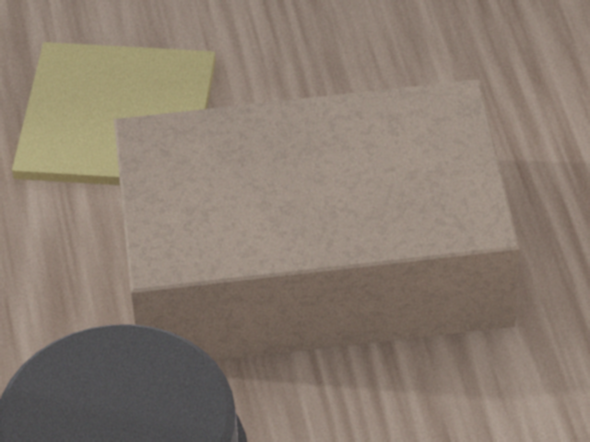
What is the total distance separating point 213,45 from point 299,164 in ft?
0.333

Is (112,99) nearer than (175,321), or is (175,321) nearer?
(175,321)

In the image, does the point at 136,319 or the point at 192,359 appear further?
the point at 136,319

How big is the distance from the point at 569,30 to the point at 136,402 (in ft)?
0.977

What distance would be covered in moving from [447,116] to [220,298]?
0.309ft

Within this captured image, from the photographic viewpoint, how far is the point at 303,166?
759mm

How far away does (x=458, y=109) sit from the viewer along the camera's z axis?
0.772 metres

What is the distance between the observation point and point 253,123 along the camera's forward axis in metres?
0.771

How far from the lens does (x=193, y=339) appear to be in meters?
0.749

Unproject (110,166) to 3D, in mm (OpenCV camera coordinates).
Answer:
(-59, -18, 807)

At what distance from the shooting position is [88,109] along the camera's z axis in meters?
0.824

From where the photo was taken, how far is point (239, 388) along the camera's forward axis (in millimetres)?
752

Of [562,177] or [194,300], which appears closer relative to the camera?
[194,300]

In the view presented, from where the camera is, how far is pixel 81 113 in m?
0.823

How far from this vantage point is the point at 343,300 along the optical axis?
0.744 m

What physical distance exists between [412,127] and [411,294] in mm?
55

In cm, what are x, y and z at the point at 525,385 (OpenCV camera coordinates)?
(6.9, 4.9, 75.0)

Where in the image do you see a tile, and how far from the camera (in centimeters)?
(96, 97), 82.7 centimeters
